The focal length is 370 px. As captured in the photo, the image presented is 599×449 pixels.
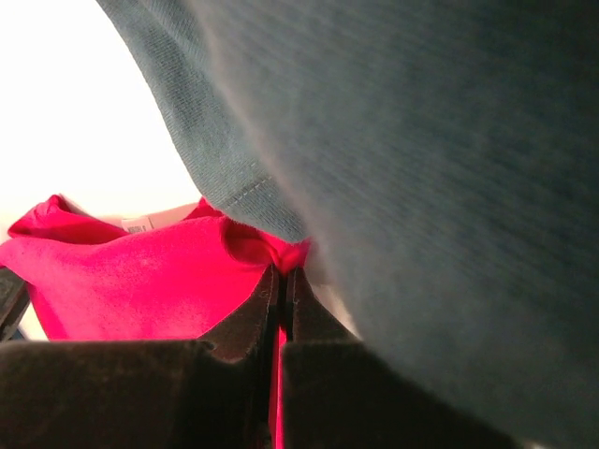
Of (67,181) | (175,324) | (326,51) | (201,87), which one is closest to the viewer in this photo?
(326,51)

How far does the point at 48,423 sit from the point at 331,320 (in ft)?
0.219

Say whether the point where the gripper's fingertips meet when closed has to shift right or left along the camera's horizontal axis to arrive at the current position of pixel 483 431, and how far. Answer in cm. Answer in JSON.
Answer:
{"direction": "right", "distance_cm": 2.1}

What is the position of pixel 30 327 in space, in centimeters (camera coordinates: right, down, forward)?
(-28.6, 10.7, 38.2)

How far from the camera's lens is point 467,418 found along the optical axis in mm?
30

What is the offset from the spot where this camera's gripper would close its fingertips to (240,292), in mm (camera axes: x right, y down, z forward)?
(-21, 9, 10)

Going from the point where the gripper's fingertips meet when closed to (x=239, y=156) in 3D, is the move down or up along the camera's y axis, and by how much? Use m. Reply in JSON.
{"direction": "up", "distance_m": 0.040}

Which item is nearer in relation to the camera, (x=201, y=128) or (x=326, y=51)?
(x=326, y=51)

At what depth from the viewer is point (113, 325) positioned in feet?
0.723

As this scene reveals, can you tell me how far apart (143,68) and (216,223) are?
6.0 cm

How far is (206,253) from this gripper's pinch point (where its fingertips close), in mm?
34

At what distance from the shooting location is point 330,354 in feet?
0.109

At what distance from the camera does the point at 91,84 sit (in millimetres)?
163

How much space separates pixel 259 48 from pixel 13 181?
0.251 metres

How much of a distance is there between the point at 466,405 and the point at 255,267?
122 mm

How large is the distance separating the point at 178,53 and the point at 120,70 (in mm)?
61

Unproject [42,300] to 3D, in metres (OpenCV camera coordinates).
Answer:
(-0.190, 0.054, 0.266)

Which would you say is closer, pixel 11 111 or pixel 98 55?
pixel 98 55

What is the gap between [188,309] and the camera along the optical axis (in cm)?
17.7

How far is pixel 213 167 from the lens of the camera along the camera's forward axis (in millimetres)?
109

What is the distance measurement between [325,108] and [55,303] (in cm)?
26.2

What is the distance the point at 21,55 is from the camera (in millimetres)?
178

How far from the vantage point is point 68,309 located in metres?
0.243

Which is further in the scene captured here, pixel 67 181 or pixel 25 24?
pixel 67 181

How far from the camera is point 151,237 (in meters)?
0.166

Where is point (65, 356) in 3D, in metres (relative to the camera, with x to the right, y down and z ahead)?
(-0.022, 0.012, 0.033)

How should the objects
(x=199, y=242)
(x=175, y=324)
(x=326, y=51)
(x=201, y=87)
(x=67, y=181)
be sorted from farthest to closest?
(x=67, y=181)
(x=175, y=324)
(x=199, y=242)
(x=201, y=87)
(x=326, y=51)
